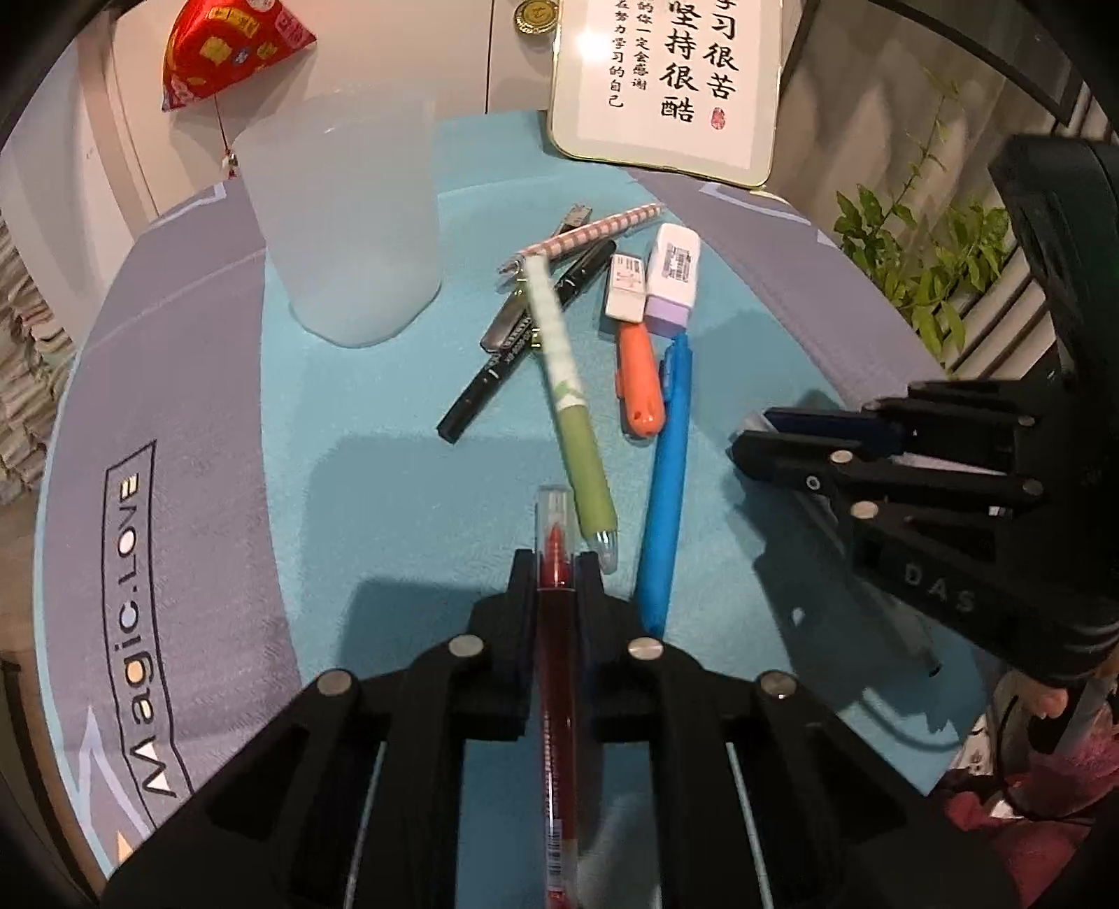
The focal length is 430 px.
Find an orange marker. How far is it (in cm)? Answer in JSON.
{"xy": [638, 383], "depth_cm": 15.3}
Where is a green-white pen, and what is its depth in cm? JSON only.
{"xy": [573, 418], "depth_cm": 14.3}
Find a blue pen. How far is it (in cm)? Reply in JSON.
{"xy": [666, 494], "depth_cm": 13.8}
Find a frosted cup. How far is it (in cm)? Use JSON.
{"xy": [336, 172], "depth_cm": 9.5}
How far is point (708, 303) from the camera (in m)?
0.201
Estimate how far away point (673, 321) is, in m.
0.176
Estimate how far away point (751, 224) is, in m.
0.258
